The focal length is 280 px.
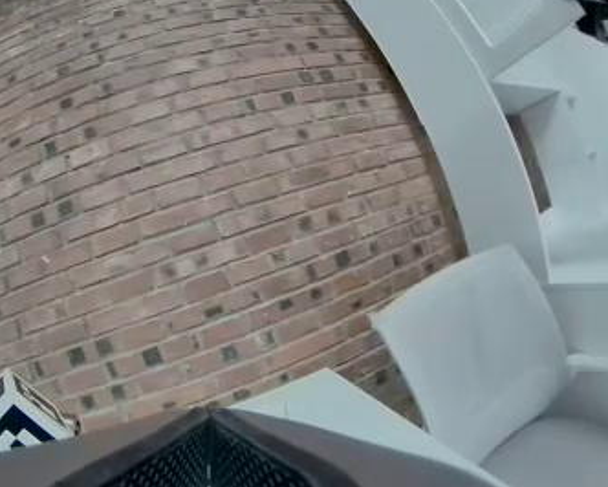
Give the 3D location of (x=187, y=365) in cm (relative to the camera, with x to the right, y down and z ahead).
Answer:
(-26.2, 29.0, 57.3)

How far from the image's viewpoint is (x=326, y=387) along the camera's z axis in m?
0.573

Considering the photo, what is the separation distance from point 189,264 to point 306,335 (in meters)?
0.349

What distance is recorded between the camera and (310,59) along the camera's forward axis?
84.4 cm

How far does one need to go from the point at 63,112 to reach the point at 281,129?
0.599 m

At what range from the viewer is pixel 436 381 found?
47.1cm

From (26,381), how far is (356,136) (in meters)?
1.143

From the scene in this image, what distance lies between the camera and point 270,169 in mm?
725

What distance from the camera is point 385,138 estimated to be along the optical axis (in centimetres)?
90.1

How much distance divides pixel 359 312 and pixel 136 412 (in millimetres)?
643

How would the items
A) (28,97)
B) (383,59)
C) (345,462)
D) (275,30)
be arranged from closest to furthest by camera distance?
(345,462)
(28,97)
(275,30)
(383,59)

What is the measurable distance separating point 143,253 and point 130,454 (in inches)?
24.00

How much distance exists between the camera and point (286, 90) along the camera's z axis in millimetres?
787

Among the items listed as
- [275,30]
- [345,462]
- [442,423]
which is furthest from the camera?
[275,30]

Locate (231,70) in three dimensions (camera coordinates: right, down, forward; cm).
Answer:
(-17.5, -50.4, 73.1)

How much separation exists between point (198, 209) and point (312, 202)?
0.299 meters

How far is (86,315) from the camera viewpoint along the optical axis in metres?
0.490

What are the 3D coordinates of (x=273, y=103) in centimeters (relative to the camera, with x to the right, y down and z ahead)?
(-6.7, -39.6, 76.3)

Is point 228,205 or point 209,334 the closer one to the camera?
point 209,334

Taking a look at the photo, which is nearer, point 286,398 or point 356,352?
point 286,398

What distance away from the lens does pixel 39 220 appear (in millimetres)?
468

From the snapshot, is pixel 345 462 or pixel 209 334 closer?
pixel 345 462

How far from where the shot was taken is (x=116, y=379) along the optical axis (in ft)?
1.627
